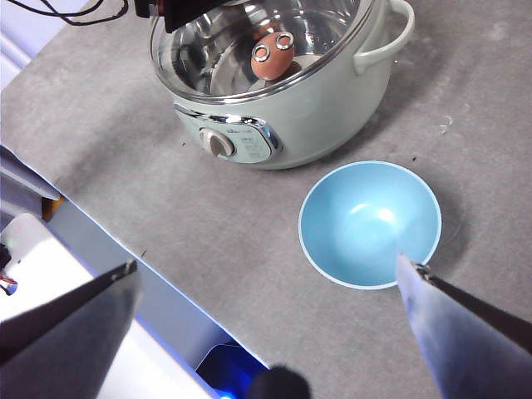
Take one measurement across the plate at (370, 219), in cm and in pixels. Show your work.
Actual span: about 12.1 cm
Edges: (311, 265), (425, 183)
Span in the image = sqrt((425 - 311)^2 + (265 - 183)^2) = 140 px
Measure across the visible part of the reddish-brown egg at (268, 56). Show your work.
Actual span: about 4.8 cm
Edges: (251, 56), (293, 56)
Span in the image = 293 - 251 = 42 px
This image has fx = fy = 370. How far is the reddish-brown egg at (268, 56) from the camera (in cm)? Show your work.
Depth = focal length * actual span / span in the image = 370 * 4.8 / 42 = 42.3 cm
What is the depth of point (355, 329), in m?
0.342
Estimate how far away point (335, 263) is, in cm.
35.0
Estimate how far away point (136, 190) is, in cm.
50.5
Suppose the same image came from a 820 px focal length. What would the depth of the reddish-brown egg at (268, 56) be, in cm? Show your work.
Depth = focal length * actual span / span in the image = 820 * 4.8 / 42 = 93.7 cm
